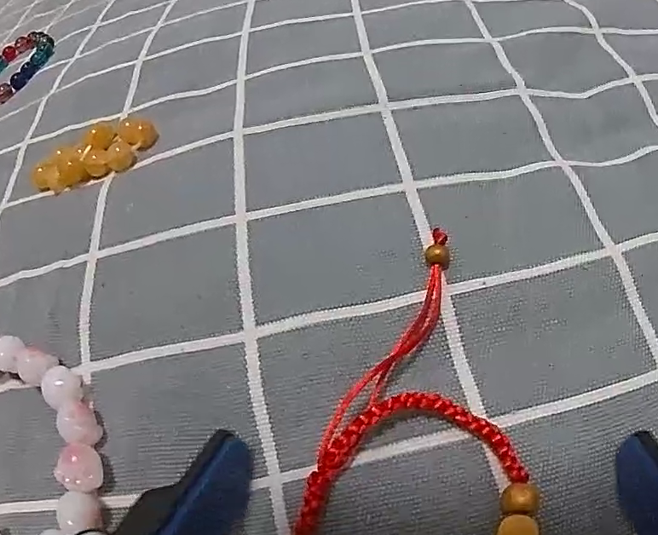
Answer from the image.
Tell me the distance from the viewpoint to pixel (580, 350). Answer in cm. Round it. approximately 11 centimetres
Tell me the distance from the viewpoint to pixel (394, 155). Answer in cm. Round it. approximately 16 centimetres
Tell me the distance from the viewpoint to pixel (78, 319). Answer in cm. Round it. approximately 14 centimetres
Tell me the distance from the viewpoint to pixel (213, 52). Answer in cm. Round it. approximately 21 centimetres
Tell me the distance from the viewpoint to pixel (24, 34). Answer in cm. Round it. approximately 29 centimetres
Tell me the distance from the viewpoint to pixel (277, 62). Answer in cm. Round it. approximately 20 centimetres
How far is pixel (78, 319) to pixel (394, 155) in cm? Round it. approximately 11 centimetres
